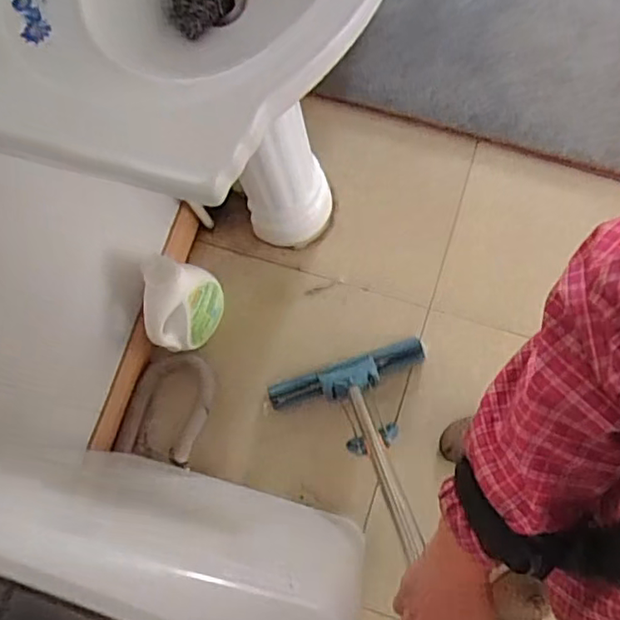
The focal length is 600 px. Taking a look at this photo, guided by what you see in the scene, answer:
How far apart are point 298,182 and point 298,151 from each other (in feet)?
0.213

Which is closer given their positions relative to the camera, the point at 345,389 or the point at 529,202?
the point at 345,389

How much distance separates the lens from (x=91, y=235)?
1192 mm

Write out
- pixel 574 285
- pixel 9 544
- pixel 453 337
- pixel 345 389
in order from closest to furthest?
1. pixel 574 285
2. pixel 9 544
3. pixel 345 389
4. pixel 453 337

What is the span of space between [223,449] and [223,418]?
6.6cm

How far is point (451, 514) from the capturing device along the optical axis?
0.433 metres

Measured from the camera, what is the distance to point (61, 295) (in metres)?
1.199

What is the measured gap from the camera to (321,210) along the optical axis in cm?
134.3

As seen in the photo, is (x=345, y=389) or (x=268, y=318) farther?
(x=268, y=318)

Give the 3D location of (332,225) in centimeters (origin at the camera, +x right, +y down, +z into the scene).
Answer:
(5.3, -19.6, 140.0)

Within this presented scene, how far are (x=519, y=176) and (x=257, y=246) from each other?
0.640 metres

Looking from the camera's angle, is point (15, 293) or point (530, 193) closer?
point (15, 293)

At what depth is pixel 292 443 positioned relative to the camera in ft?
4.242

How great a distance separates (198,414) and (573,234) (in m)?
0.946

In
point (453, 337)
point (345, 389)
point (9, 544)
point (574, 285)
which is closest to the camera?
point (574, 285)

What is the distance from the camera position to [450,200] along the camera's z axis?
1.396m

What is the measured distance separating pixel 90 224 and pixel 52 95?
603 mm

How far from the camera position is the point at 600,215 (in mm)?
1381

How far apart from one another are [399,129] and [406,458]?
77.7cm

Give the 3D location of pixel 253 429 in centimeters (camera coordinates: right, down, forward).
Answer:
(-11.9, 25.2, 129.1)

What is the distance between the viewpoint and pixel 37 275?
117.2cm

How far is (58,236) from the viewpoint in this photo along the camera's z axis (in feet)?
3.820

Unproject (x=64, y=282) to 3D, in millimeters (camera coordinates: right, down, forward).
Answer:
(-473, -54, 1197)
